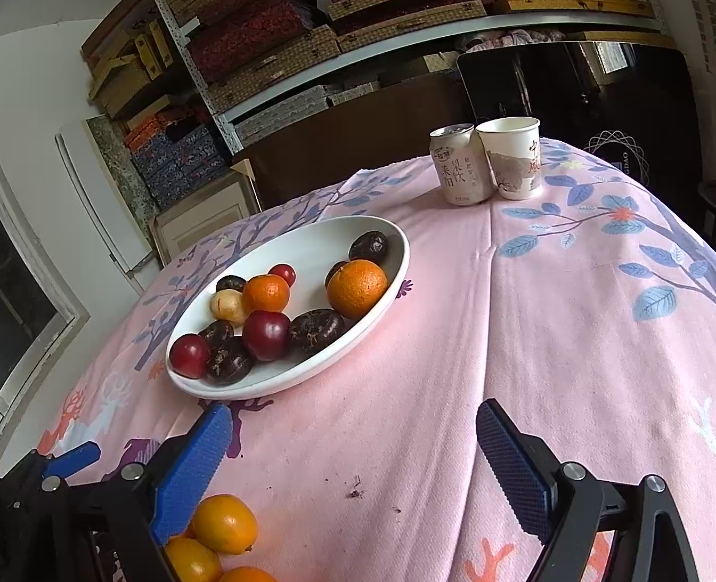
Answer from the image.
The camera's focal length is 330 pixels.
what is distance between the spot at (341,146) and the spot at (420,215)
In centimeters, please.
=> ~85.3 centimeters
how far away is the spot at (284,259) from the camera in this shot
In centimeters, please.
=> ~39.3 centimeters
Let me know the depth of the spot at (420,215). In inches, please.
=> ~15.1 inches
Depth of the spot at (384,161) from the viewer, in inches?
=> ~43.3 inches
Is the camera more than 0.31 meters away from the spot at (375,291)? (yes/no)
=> No
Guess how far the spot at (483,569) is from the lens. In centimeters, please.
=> ~9.3 centimeters
